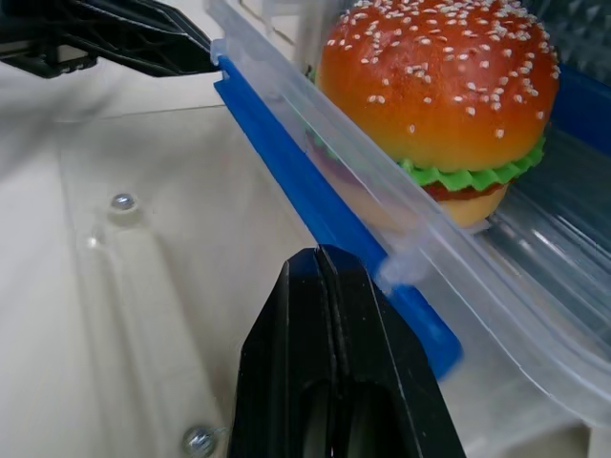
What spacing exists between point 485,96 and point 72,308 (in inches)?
7.46

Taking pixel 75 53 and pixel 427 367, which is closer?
pixel 427 367

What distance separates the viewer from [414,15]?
0.146 metres

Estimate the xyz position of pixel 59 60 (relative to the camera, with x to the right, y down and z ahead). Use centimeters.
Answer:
(-11.3, -7.9, 17.5)

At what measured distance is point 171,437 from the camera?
132 millimetres

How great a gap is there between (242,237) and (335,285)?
5.29 inches

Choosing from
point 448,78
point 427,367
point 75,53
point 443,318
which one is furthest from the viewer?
point 75,53

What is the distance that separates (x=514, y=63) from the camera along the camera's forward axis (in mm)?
136

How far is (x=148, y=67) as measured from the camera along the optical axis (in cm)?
17.0

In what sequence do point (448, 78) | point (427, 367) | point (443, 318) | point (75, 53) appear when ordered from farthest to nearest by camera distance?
1. point (75, 53)
2. point (448, 78)
3. point (443, 318)
4. point (427, 367)

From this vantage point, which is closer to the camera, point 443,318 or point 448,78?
point 443,318

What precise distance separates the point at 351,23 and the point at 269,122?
54mm

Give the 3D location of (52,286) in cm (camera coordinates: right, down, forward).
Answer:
(-11.5, 2.7, 17.3)

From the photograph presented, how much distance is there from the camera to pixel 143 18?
5.87 inches

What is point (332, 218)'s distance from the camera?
0.117m

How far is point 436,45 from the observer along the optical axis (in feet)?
0.442

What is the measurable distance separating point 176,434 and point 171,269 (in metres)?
0.075

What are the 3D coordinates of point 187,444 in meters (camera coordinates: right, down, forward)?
(-0.040, 0.076, 0.131)

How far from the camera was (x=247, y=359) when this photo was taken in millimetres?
63

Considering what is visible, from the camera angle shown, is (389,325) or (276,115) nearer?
(389,325)

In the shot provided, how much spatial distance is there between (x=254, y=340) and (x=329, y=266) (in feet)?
0.070

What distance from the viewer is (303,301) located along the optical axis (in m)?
0.068

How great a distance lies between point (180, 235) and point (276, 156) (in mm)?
84
